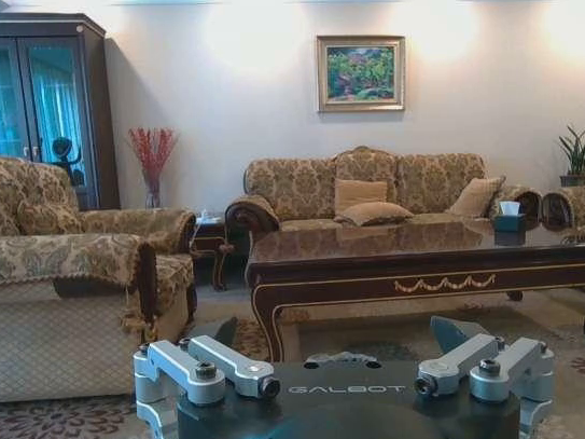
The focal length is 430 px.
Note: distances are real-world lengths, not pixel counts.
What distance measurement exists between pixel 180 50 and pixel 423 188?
2.425m

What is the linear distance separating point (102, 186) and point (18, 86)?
37.17 inches

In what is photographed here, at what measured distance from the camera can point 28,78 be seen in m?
3.349

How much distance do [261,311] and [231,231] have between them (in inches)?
52.95

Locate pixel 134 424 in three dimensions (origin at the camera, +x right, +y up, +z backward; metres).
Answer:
(-0.549, -0.712, -1.477)

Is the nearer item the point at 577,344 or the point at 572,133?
the point at 577,344

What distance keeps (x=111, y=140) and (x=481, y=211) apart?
3136mm

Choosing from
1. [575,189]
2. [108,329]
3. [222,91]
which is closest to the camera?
[108,329]

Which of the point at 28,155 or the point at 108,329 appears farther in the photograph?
the point at 28,155

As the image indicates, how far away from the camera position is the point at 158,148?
3749mm

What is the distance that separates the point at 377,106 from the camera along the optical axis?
3.861 metres

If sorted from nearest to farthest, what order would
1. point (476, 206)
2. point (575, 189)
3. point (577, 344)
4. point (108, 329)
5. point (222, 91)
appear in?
point (108, 329), point (577, 344), point (575, 189), point (476, 206), point (222, 91)

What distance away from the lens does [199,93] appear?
12.451ft

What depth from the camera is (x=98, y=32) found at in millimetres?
3583

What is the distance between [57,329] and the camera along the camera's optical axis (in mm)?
1616

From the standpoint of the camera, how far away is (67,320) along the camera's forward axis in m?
1.613

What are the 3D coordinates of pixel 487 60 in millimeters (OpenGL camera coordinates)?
(1802, 1464, -3851)

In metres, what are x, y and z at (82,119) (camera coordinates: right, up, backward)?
(-1.642, 0.785, -3.396)

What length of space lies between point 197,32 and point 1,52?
1493 millimetres

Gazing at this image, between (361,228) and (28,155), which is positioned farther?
(28,155)

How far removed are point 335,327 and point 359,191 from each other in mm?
1471

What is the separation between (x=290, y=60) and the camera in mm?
3793

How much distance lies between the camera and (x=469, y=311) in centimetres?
249.5
